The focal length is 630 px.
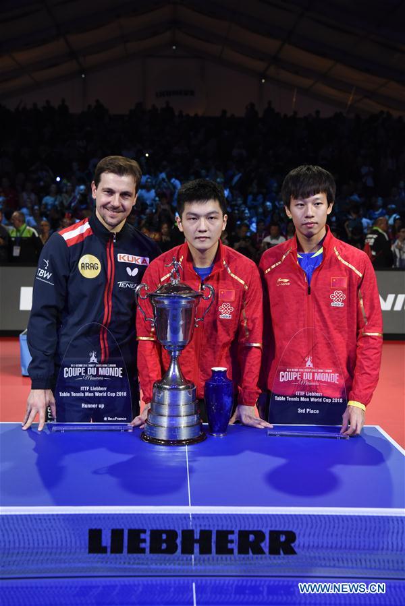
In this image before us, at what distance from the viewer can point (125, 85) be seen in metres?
20.8

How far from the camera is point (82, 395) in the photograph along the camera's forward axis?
2334mm

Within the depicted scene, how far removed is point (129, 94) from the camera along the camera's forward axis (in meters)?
20.8

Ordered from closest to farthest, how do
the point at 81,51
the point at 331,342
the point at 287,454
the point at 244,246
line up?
the point at 287,454 < the point at 331,342 < the point at 244,246 < the point at 81,51

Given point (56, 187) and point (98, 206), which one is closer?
point (98, 206)

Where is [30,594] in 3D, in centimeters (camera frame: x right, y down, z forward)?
(-43, 73, 157)

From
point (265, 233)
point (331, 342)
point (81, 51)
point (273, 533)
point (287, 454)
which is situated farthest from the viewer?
point (81, 51)

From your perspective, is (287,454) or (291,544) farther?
(287,454)

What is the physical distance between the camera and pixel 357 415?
2285mm

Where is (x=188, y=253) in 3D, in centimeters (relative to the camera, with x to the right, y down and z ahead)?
(-6, -20, 259)

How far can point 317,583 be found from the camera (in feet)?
5.21

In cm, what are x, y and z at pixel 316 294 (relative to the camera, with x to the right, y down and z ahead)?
(46, -4, 252)

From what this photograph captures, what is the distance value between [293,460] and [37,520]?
2.66ft

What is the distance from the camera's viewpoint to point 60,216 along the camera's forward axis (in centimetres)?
1195

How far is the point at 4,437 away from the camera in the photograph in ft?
7.26

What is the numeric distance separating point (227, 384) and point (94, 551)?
80cm

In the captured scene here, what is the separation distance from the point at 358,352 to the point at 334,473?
692 millimetres

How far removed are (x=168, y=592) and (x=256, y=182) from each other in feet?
42.3

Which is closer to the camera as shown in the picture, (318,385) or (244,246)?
(318,385)

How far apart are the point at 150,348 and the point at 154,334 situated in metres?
0.06

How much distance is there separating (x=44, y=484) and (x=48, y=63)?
59.0 feet

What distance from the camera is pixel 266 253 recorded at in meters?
2.66

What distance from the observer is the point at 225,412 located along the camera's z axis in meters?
2.22
